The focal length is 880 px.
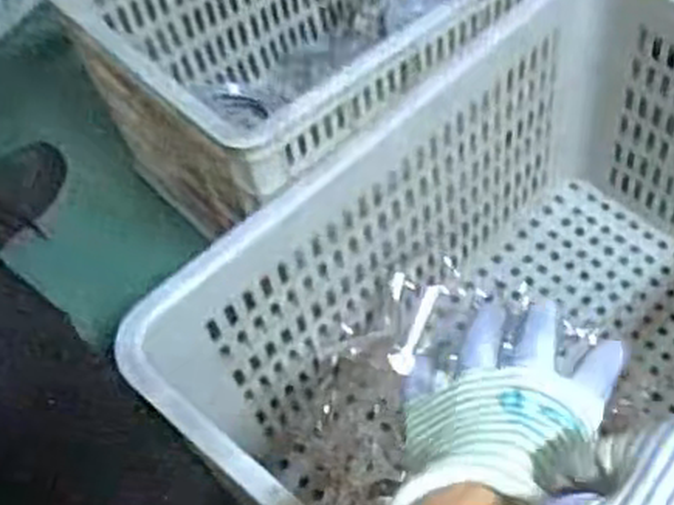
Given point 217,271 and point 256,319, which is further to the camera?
point 256,319

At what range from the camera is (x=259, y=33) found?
3.372 feet

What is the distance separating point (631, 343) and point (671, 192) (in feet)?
0.54

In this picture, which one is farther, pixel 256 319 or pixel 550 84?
pixel 550 84

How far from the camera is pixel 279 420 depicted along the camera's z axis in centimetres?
78.4

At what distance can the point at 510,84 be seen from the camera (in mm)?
756

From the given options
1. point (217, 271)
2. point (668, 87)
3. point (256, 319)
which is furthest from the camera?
point (668, 87)

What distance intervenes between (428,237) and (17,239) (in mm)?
409

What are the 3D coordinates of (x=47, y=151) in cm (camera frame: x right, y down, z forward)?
(-28.9, -10.0, 103.2)

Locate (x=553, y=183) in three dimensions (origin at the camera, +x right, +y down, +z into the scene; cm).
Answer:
(23.7, -7.5, 93.3)

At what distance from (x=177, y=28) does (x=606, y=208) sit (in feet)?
1.55

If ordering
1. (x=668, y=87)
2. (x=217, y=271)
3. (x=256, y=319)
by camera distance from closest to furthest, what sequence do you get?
(x=217, y=271) → (x=256, y=319) → (x=668, y=87)

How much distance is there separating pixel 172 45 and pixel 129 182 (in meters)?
0.16

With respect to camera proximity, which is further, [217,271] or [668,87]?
[668,87]

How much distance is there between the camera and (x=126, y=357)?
0.57 m

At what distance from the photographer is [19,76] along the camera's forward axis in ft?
3.82

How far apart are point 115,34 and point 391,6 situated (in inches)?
13.29

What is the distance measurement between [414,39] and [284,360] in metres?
0.30

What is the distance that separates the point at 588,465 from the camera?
1.063ft

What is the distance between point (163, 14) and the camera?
0.94m

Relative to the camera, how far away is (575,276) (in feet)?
2.85

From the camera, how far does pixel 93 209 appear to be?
3.289ft

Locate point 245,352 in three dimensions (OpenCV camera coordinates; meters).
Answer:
(-0.063, 0.077, 0.690)
